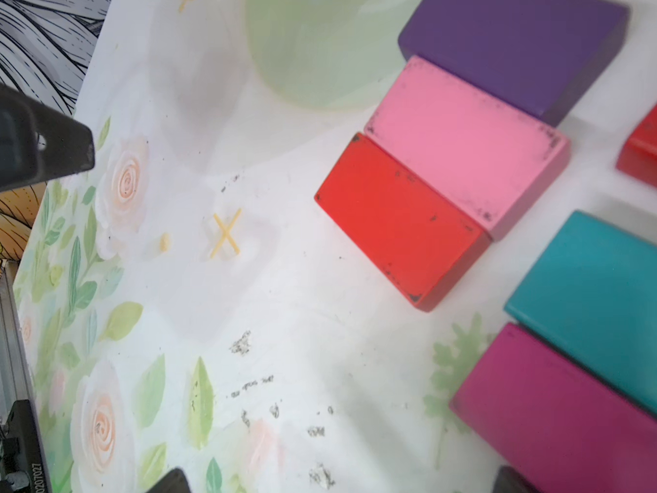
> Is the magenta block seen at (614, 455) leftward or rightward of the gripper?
Right
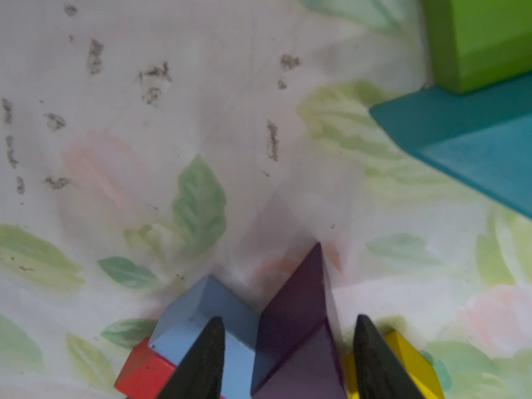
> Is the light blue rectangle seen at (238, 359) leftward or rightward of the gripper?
Left
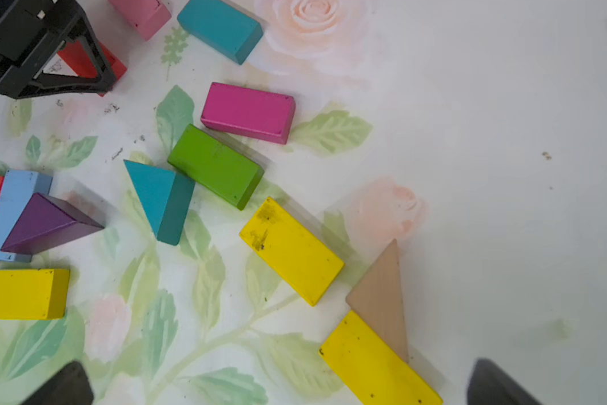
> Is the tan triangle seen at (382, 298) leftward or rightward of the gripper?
Right
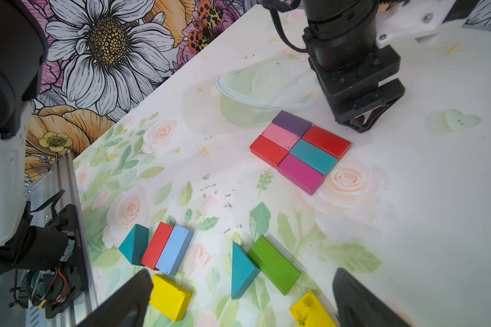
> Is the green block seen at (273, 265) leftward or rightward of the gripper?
Right
